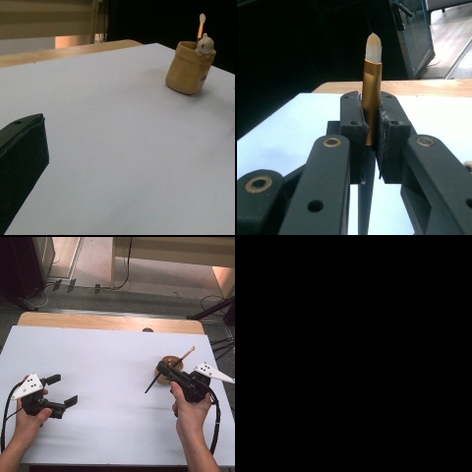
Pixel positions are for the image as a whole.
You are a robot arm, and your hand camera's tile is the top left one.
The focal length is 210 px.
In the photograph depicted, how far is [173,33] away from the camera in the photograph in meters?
1.268

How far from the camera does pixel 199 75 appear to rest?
0.361 metres

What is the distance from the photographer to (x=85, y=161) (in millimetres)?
219

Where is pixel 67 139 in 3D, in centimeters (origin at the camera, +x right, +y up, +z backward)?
(-5.6, -2.5, -24.1)

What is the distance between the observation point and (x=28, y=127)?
81 mm

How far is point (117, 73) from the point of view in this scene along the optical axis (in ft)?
1.353

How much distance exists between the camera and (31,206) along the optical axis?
0.559 ft

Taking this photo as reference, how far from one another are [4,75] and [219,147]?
13.06 inches

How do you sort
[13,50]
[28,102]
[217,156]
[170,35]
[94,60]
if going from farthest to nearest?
[13,50]
[170,35]
[94,60]
[28,102]
[217,156]

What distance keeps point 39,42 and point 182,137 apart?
2.420 m

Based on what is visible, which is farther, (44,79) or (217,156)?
(44,79)

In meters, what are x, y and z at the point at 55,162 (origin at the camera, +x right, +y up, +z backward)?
(-0.060, -0.044, -0.210)

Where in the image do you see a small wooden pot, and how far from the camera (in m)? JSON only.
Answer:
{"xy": [188, 68], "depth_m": 0.360}

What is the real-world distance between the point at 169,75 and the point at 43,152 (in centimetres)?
33.6

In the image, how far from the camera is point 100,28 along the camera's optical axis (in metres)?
1.923

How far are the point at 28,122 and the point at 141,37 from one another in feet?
4.892

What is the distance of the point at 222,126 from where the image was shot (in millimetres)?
314
